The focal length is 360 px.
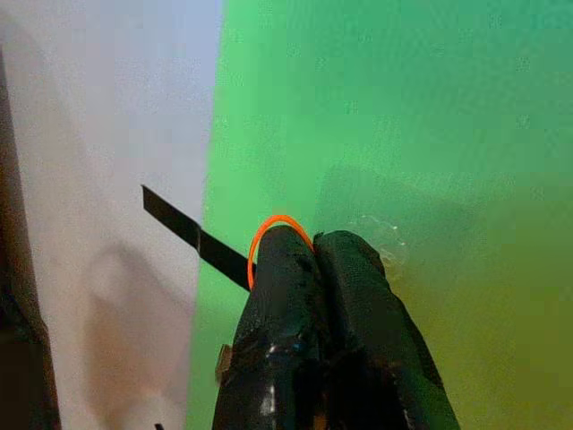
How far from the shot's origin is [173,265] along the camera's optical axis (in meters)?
0.22

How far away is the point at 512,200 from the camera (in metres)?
0.09

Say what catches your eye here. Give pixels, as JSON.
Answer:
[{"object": "orange key ring", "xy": [281, 219]}, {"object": "small clear hook", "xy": [381, 238]}]

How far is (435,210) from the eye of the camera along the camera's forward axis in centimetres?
10.6

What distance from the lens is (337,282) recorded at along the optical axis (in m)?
0.07

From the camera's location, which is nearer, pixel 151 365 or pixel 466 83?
pixel 466 83

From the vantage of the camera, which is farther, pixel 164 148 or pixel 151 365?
pixel 151 365

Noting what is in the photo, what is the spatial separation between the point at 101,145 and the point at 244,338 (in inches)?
9.26

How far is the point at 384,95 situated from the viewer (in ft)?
0.36

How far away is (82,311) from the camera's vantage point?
356 mm

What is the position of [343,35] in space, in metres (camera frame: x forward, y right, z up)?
(0.115, 0.018, 0.055)

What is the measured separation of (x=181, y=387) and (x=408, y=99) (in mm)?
232

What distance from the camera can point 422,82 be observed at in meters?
0.10

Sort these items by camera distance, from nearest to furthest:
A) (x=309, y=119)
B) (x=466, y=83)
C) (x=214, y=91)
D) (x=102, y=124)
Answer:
1. (x=466, y=83)
2. (x=309, y=119)
3. (x=214, y=91)
4. (x=102, y=124)

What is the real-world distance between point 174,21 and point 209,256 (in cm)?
11.6

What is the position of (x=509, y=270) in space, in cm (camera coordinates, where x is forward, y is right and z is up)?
(9.7, 6.0, -1.6)

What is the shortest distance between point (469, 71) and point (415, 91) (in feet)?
0.05

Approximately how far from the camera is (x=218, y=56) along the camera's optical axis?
0.511 ft
